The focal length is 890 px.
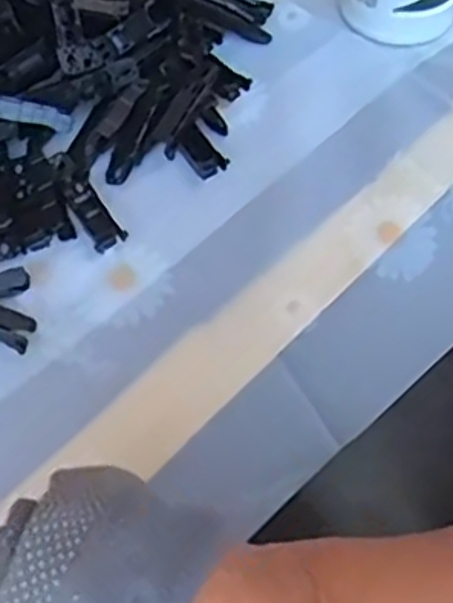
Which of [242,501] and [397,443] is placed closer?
[242,501]

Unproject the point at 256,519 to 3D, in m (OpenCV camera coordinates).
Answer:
(0.013, 0.098, 0.419)

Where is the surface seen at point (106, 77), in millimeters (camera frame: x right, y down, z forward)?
(-68, -126, 488)

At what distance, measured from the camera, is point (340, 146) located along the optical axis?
49.1 cm

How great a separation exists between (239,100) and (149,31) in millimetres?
70

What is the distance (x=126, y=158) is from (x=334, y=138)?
0.116m

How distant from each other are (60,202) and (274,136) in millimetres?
127

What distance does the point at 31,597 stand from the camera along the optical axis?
266mm

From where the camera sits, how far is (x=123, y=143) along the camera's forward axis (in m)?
0.488

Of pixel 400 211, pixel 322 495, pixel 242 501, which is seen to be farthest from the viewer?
pixel 322 495

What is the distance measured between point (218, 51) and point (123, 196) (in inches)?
4.73

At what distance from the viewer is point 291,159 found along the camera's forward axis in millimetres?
488

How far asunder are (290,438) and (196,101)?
0.623 feet

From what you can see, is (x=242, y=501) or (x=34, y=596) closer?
(x=34, y=596)

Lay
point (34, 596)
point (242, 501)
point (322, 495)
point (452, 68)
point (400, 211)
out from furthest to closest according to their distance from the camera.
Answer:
point (322, 495) > point (452, 68) > point (400, 211) > point (242, 501) > point (34, 596)

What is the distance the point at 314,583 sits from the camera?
1.024ft

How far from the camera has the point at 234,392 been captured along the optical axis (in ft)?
1.386

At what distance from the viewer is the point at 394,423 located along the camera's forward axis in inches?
37.58

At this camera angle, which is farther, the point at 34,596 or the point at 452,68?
the point at 452,68

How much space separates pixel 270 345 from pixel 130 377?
69 mm

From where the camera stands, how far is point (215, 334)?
43.2cm

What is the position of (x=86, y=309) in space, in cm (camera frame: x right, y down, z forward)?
(-6.9, 0.4, 44.1)

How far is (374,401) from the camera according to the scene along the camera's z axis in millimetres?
446
